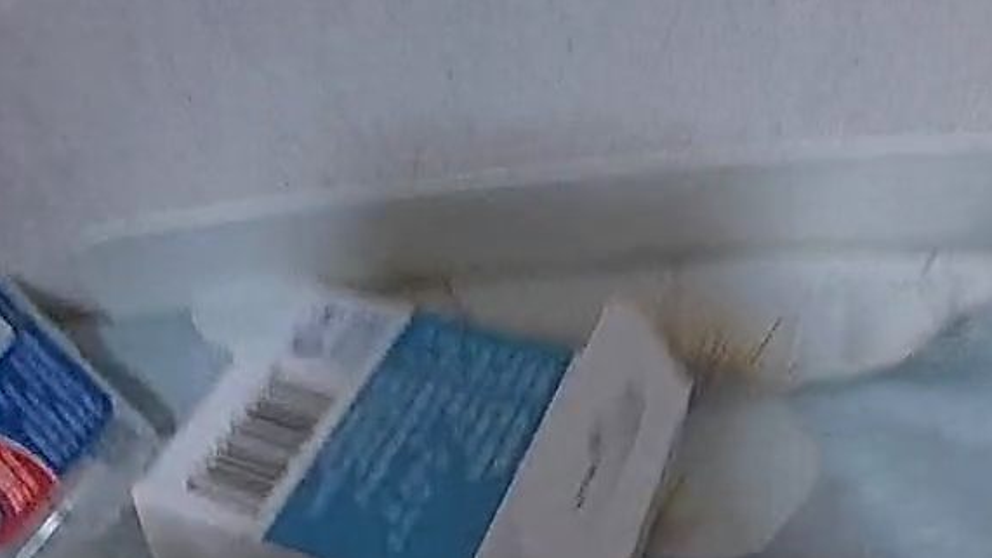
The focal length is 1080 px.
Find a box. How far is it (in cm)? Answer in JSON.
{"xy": [436, 492], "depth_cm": 17.6}
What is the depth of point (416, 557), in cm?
16.9
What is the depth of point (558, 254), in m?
0.21
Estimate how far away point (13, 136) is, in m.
0.20
